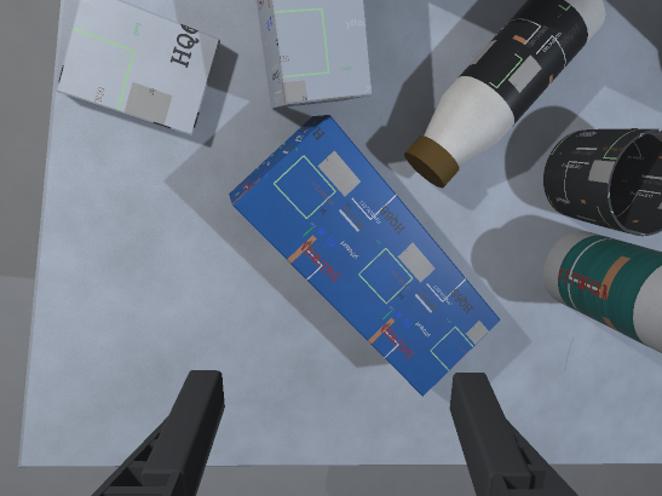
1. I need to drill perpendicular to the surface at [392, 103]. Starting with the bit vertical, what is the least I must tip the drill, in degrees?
0
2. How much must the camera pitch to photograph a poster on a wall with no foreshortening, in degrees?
70
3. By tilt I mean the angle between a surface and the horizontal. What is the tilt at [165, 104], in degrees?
0
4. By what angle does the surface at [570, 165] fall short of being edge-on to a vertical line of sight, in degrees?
1
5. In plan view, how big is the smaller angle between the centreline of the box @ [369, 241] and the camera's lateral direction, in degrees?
48
